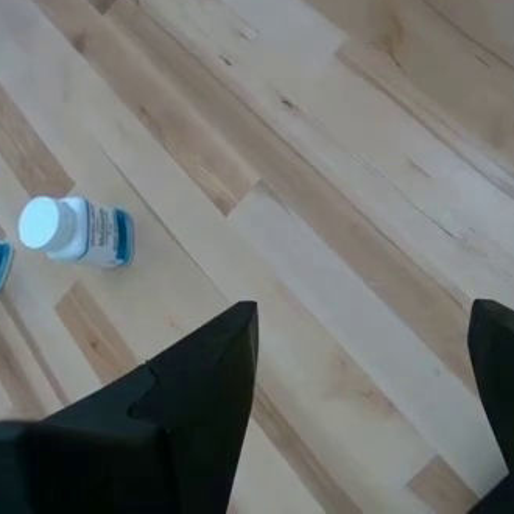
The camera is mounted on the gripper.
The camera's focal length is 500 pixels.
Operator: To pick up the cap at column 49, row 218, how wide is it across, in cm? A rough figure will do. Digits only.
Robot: 4
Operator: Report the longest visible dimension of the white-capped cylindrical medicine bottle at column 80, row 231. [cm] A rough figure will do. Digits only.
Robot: 9
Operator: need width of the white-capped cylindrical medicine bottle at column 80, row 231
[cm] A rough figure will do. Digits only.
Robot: 5
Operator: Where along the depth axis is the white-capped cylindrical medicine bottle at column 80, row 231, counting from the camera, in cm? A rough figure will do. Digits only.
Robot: 38
